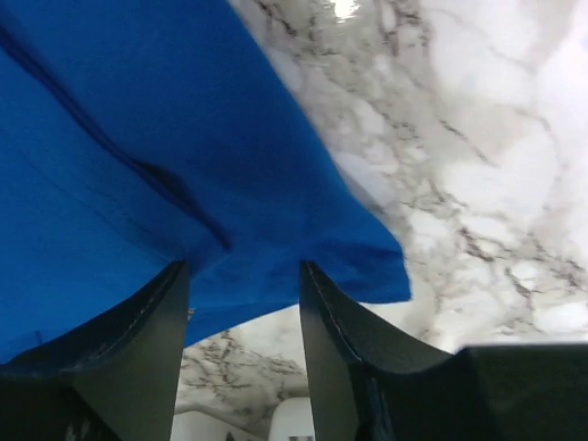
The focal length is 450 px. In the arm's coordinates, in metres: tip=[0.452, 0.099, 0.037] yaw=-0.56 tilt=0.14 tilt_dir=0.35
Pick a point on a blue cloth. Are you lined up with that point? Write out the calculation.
Blue cloth: pixel (105, 135)
Where the gripper would land: (241, 247)
Error right in the picture ≈ -0.035 m
Error up in the picture ≈ 0.049 m
Picture right, in the arm's axes = (cos(yaw), sin(yaw)) = (cos(-0.56), sin(-0.56)) = (0.847, -0.531)
Picture up, in the arm's axes = (-sin(yaw), cos(yaw)) = (0.531, 0.847)
Move = error right × picture right + error up × picture up = -0.035 × (0.847, -0.531) + 0.049 × (0.531, 0.847) = (-0.004, 0.060) m
Target = tip + move = (0.452, 0.099) + (-0.004, 0.060) = (0.448, 0.159) m
Distance to move = √((-0.004)² + 0.060²) = 0.060 m
Lined up (within 0.02 m)? 0.060 ≥ 0.02, so no
